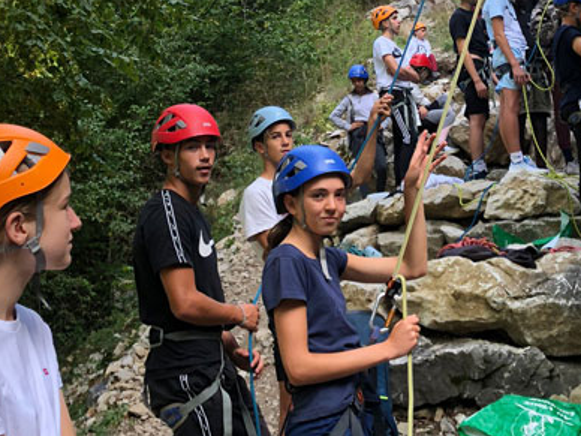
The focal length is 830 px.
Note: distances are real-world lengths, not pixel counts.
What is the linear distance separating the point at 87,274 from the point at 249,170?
301 centimetres

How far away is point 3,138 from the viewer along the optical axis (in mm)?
1975

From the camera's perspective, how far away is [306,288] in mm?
2754

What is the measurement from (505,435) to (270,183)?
2090mm

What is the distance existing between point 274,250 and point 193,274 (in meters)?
0.57

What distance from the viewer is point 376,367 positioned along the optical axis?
9.79 ft

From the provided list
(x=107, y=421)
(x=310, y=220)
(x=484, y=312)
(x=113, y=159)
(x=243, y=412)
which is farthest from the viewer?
(x=113, y=159)

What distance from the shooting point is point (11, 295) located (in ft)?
6.45

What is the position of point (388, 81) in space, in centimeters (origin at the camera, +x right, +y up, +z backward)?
(103, 143, -868)

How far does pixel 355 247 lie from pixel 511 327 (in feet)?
7.30

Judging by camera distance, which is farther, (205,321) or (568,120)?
(568,120)

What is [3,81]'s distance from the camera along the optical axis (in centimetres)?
626

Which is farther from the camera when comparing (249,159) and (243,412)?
(249,159)

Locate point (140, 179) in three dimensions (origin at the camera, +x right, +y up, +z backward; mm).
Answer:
(-2498, 654, -14111)

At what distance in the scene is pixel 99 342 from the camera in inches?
385

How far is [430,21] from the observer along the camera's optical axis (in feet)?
56.8

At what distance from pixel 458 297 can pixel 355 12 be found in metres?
14.3

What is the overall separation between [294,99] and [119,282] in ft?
19.3

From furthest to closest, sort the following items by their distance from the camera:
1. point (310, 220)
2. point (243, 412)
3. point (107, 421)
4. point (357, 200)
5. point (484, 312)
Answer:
point (357, 200) > point (107, 421) > point (484, 312) > point (243, 412) > point (310, 220)

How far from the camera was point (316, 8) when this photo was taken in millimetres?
18306

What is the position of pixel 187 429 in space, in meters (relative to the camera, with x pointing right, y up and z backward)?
(-0.40, -0.82, -3.32)

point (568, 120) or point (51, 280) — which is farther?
point (51, 280)

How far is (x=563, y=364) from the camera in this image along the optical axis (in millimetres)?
5471
